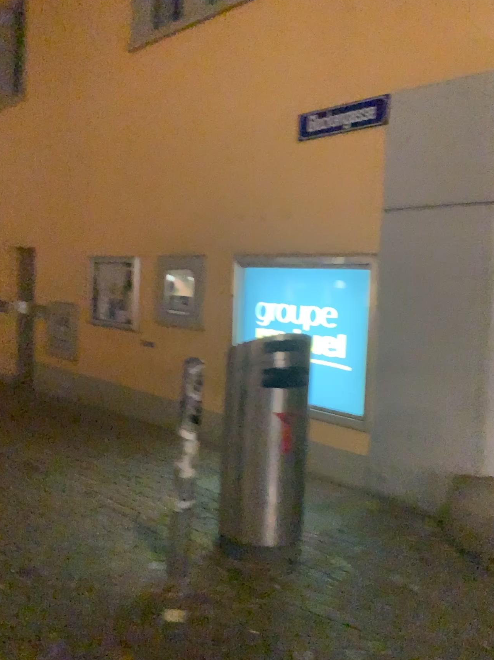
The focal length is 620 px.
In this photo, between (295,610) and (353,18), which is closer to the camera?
(295,610)

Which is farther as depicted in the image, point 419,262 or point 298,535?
point 419,262

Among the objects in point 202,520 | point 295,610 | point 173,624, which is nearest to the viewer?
point 173,624

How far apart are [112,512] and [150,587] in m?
1.08

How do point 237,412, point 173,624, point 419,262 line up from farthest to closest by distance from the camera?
1. point 419,262
2. point 237,412
3. point 173,624

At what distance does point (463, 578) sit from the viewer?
11.1 ft

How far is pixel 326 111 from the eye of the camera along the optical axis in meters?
4.73

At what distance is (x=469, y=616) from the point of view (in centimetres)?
301

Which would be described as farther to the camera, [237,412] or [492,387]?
[492,387]

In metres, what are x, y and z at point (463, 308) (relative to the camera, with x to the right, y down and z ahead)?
(1.40, -0.14, 3.99)

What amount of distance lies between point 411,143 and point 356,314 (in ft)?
4.27

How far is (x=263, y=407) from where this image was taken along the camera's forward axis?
11.1ft

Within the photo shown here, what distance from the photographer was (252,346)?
3.41 m

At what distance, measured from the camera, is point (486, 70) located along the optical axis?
383 cm

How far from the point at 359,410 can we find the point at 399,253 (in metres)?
1.24

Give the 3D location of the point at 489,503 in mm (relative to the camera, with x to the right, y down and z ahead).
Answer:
(1439, 1025, 3698)

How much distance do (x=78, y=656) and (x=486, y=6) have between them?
4.19m

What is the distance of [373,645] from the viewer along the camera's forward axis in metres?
2.74

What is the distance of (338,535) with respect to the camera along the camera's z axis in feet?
12.6

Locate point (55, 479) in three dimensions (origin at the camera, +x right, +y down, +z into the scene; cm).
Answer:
(-147, 114, 477)

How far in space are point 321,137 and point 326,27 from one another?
0.83m

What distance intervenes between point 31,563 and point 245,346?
1.64 metres

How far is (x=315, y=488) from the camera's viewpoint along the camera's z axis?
465 centimetres
